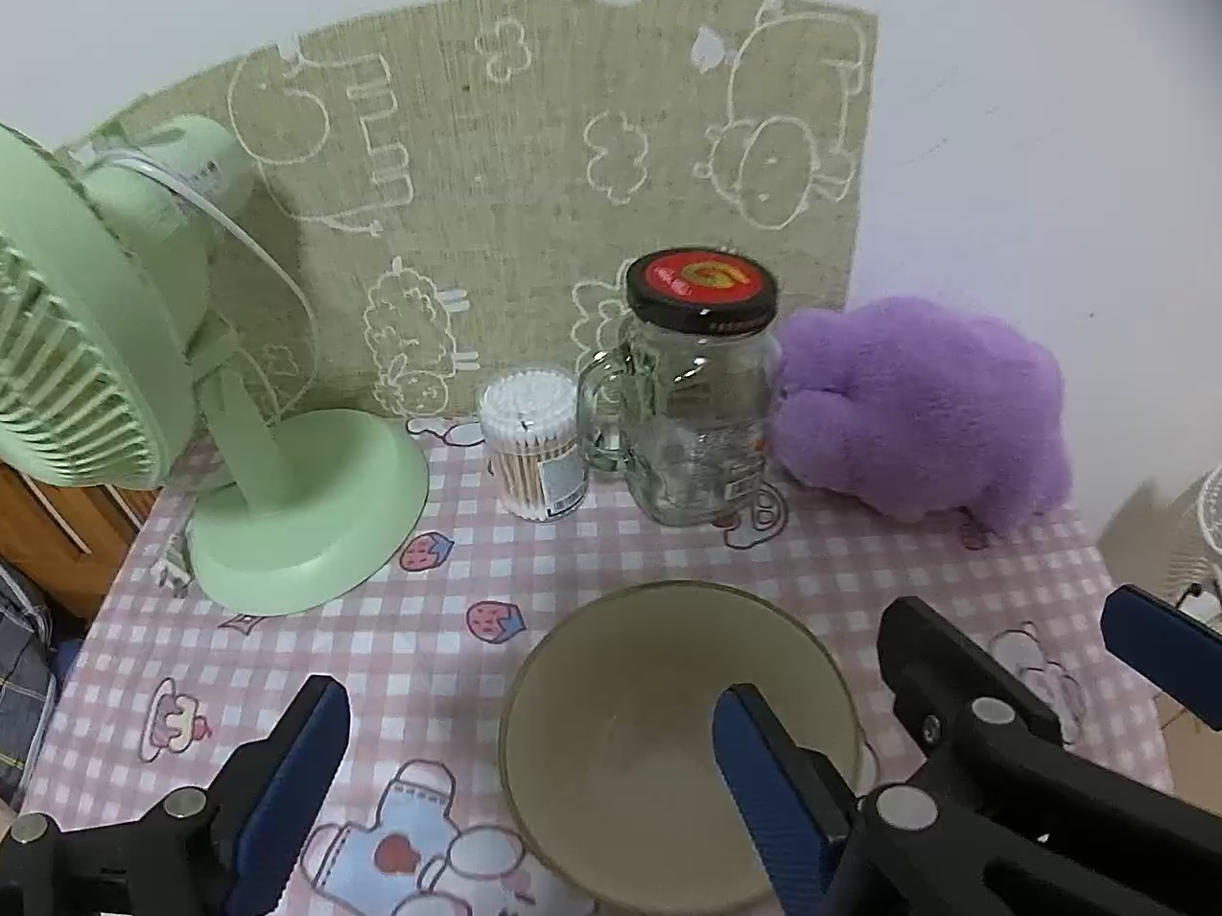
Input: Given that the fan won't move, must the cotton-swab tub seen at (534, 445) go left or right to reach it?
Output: left
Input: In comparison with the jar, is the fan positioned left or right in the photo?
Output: left
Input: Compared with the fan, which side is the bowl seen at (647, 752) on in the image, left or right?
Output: right
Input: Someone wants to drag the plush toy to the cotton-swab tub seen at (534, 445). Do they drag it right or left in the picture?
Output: left
